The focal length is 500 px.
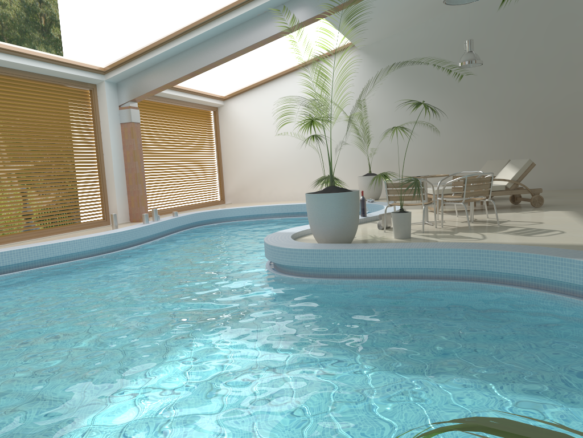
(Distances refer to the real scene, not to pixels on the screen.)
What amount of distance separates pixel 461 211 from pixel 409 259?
442cm

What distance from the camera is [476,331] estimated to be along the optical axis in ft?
11.6

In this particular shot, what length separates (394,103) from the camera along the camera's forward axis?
13.8m

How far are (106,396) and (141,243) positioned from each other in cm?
689

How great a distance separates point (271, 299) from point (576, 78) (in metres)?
11.2

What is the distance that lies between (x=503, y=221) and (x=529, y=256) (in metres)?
3.02

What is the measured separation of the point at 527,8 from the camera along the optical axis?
12468 mm

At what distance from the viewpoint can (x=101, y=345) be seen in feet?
12.3

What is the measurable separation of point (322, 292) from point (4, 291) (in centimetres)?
381

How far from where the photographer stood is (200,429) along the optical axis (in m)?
2.41

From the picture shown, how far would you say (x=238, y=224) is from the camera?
11.9 metres

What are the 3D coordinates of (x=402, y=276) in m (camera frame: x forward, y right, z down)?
(5.28, 1.16, 0.60)

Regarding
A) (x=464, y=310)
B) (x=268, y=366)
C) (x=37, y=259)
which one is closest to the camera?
(x=268, y=366)

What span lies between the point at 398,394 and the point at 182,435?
1114 mm

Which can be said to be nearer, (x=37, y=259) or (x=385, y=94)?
(x=37, y=259)

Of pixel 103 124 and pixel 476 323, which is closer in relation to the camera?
pixel 476 323

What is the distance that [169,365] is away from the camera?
326 centimetres

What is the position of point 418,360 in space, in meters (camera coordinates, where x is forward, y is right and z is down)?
(3.08, 0.78, 0.86)

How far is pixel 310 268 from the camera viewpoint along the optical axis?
5637 mm

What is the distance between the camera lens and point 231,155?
1575 centimetres

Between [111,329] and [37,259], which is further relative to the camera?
[37,259]

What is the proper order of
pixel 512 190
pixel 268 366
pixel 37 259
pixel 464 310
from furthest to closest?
pixel 512 190 > pixel 37 259 > pixel 464 310 > pixel 268 366

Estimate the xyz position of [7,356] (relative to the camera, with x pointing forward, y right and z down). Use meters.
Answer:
(3.65, -2.06, 0.99)
